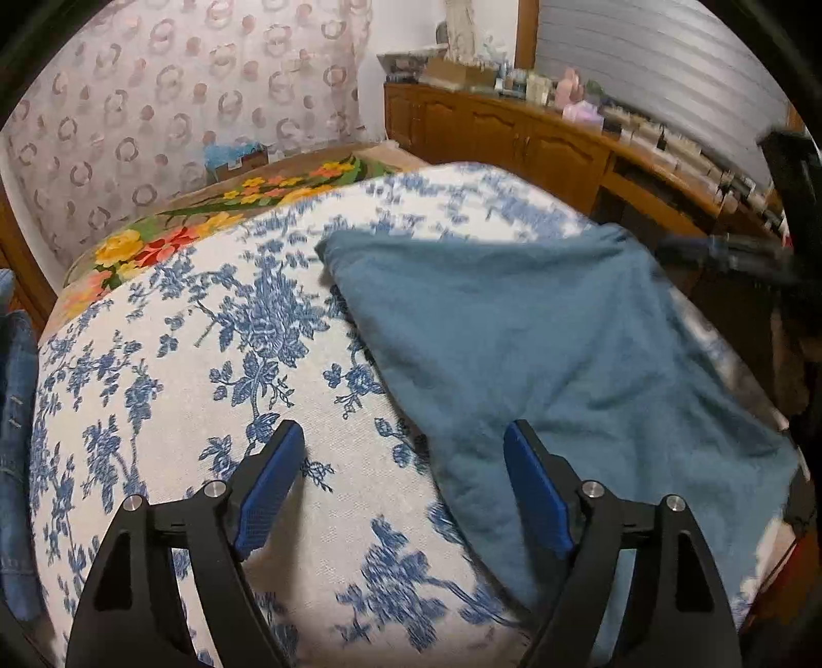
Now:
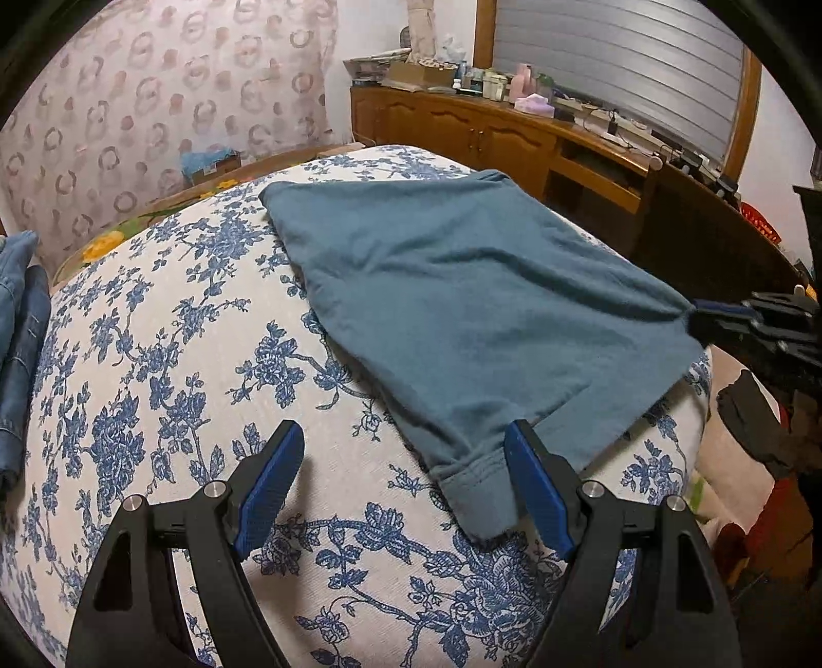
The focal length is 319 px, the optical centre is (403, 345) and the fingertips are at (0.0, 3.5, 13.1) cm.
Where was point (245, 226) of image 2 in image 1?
[295, 293]
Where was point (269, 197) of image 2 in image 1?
[336, 255]
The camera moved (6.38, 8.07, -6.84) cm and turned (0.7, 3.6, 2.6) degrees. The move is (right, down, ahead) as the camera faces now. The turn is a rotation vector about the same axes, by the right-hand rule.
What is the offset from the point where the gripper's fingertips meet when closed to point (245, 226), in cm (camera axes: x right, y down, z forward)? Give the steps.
In image 1: (295, 293)
Lens distortion: too large to triangulate
Depth by eye ≈ 24.6 cm
Right of the camera ≈ -14.1 cm
Down from the camera ≈ -10.7 cm
From the fingertips = (right, down, depth) - fingertips = (-14.1, -10.7, 24.6) - (0.0, 3.5, 13.1) = (-14.1, -14.2, 11.5) cm
Between the fingers? no
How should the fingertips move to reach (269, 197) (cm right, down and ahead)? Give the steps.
In image 1: (336, 255)
Lens distortion: too large to triangulate
Depth by eye ≈ 23.8 cm
Right of the camera ≈ -11.6 cm
Down from the camera ≈ -12.9 cm
From the fingertips = (right, down, depth) - fingertips = (-11.6, -12.9, 23.8) - (0.0, 3.5, 13.1) = (-11.6, -16.4, 10.7) cm
Between the fingers? no
